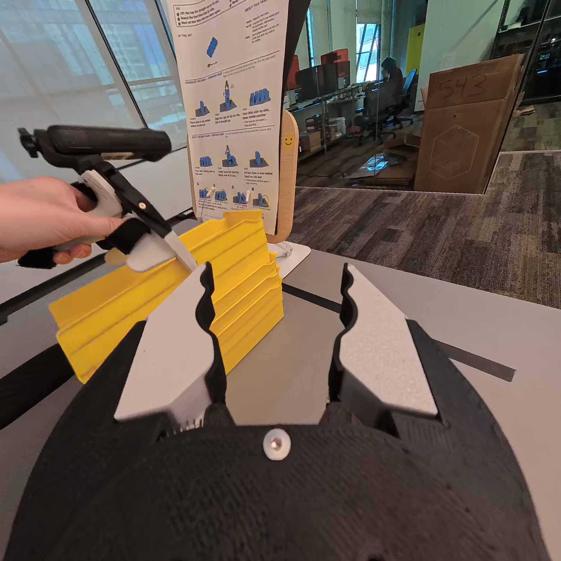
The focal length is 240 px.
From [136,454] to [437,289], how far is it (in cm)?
54.1

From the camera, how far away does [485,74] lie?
1703mm

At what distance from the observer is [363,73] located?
4999 millimetres

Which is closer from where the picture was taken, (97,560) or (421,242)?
(97,560)

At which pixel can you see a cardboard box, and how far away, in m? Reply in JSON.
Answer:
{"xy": [461, 121], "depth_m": 1.928}

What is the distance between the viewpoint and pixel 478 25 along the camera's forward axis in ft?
14.411

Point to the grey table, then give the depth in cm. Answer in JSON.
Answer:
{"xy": [394, 291], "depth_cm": 48.8}

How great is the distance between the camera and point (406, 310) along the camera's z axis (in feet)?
1.464

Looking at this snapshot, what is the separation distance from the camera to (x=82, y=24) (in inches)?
85.37

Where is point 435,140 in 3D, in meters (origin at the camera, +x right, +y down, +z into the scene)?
(1.387, -1.246, 2.102)

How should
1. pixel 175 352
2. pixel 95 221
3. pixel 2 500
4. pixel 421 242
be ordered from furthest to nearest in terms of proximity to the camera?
pixel 421 242
pixel 2 500
pixel 95 221
pixel 175 352

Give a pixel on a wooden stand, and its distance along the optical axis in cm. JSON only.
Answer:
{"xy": [286, 181], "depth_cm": 42.8}

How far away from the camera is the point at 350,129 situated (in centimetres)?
483.0

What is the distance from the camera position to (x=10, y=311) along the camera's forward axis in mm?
2143

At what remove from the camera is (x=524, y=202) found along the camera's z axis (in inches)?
75.22

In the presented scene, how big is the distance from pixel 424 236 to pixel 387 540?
212.4cm

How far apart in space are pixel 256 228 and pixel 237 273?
76mm

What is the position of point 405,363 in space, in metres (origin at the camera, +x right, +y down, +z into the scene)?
(0.038, 0.025, 0.072)

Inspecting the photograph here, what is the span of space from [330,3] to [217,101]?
631.5cm

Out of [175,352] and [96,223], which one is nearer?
[175,352]
